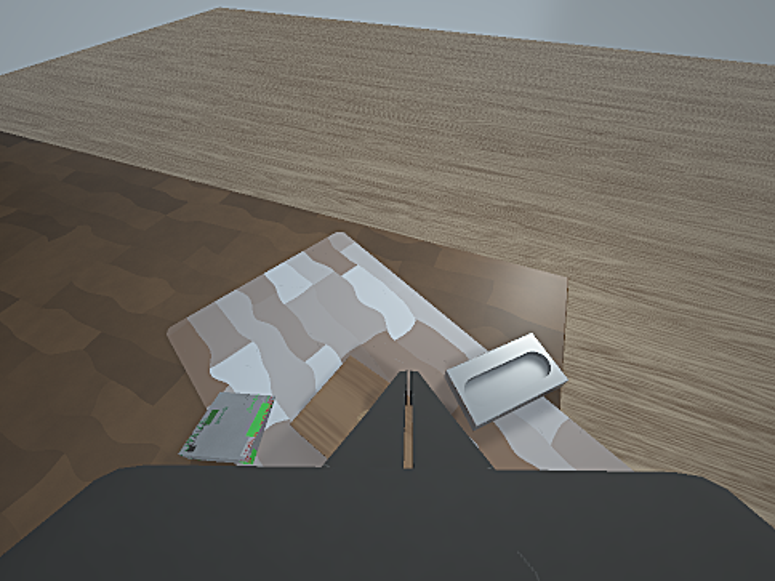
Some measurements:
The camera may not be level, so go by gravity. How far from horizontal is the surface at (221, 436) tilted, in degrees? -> about 18 degrees
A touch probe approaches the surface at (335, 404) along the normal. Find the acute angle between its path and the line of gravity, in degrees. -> about 0 degrees
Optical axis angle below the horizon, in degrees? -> about 53 degrees
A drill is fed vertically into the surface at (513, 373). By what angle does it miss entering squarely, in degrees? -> about 1 degree
